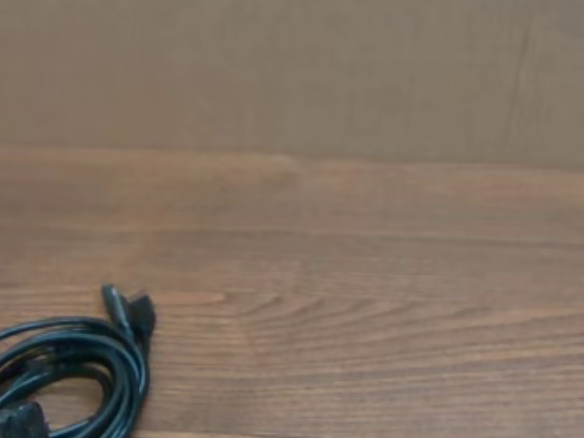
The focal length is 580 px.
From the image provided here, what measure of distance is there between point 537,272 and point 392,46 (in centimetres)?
27.0

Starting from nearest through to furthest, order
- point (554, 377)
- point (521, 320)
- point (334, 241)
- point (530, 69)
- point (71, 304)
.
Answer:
point (554, 377) < point (521, 320) < point (71, 304) < point (334, 241) < point (530, 69)

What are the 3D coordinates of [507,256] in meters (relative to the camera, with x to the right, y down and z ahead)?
(0.169, 0.030, 0.438)

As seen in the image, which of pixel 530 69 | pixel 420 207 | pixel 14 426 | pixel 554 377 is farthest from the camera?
pixel 530 69

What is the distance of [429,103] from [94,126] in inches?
14.20

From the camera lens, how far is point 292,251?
1.475ft

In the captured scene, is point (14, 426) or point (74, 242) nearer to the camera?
point (14, 426)

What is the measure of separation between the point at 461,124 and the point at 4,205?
445 mm

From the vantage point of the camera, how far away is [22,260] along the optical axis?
44.4cm

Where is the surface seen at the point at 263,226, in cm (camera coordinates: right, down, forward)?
(-2.2, 0.7, 48.3)

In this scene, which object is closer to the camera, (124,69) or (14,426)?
(14,426)

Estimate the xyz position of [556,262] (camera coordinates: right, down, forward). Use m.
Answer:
(0.207, 0.034, 0.432)

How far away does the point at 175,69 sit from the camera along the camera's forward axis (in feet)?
1.972

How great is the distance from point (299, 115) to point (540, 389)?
1.253 feet

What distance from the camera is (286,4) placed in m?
0.558

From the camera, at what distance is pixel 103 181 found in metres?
0.565

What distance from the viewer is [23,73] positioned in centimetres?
62.2

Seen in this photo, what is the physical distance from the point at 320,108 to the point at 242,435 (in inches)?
15.17

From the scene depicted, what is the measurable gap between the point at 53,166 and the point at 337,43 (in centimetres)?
31.0

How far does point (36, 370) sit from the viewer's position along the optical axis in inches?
12.69

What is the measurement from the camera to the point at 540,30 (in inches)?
21.36

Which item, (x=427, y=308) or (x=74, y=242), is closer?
(x=427, y=308)

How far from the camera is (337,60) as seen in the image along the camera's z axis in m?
0.578
